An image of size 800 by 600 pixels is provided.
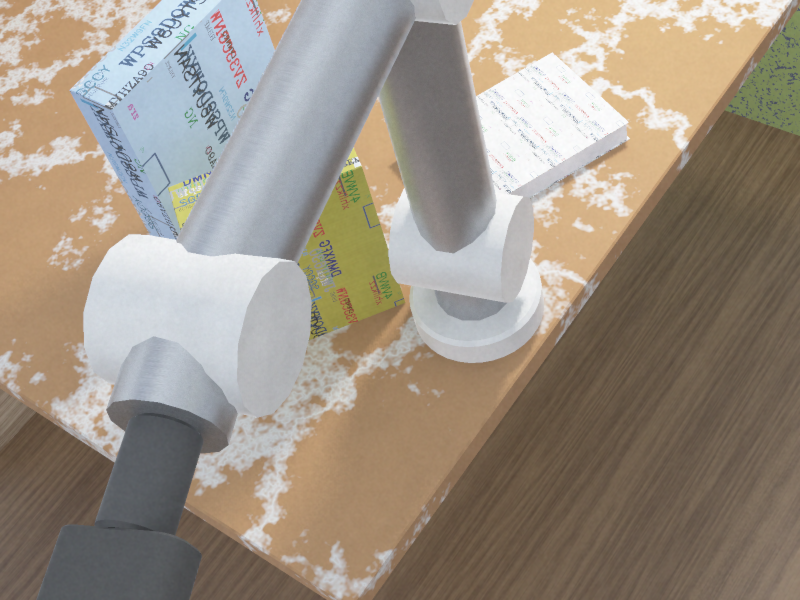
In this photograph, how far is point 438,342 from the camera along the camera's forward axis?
1.16 metres

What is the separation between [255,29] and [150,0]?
1.545 ft

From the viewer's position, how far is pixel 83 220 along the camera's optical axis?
1.38 m

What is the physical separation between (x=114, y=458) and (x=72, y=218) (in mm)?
315

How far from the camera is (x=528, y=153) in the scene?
1.27m

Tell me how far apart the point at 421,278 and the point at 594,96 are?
1.100 feet

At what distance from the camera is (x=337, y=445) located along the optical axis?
1.15 metres

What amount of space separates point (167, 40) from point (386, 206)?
0.31 m

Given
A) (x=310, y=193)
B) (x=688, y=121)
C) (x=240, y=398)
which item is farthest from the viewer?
(x=688, y=121)

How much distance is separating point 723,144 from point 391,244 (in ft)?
3.84

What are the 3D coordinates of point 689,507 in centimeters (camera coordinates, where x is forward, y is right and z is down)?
(173.5, 40.2, 28.8)

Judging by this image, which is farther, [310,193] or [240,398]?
[310,193]

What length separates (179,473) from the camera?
0.70 metres

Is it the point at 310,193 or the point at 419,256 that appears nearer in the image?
the point at 310,193

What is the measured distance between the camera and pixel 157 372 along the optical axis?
0.71 meters

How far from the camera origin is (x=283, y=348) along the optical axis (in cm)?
75.8

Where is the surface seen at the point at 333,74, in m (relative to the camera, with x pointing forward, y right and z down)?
(0.783, -0.042, -0.141)

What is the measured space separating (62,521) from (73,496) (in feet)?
0.14

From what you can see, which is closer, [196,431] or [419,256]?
[196,431]

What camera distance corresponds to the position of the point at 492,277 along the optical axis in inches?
42.02

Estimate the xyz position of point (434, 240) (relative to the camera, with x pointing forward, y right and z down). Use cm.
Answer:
(106.6, 2.9, -5.1)

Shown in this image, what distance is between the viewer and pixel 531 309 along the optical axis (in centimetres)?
115.1

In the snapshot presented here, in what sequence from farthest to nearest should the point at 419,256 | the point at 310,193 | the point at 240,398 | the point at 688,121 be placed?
the point at 688,121
the point at 419,256
the point at 310,193
the point at 240,398
